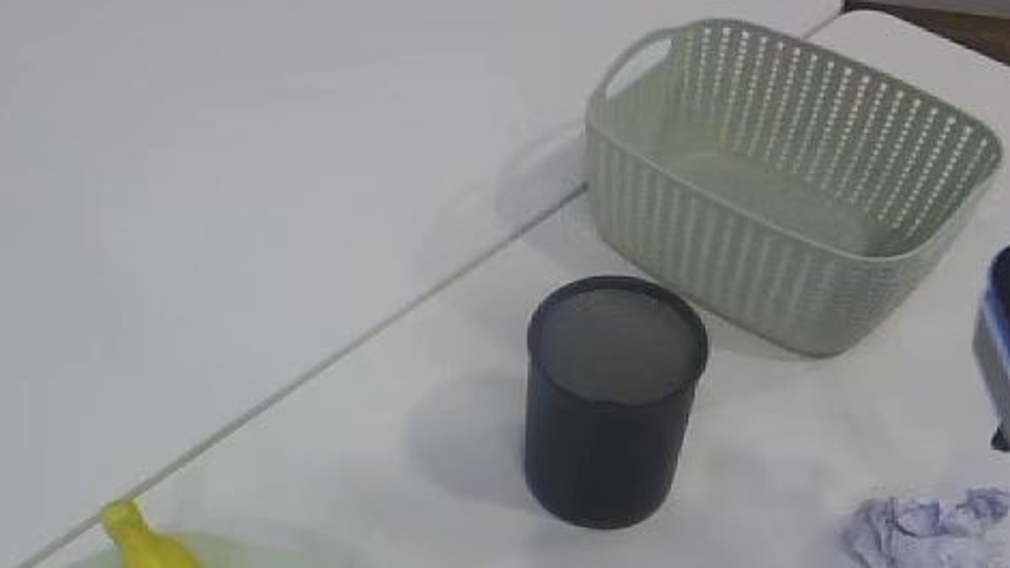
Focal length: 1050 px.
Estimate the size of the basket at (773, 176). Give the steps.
Real span: about 21.1 cm
Edge pixels: (597, 91), (936, 260)
Apparent span = sqrt((936 - 597)^2 + (260 - 91)^2) = 379 px
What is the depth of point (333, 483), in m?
0.563
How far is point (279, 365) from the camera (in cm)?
61.6
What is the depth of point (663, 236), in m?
0.611
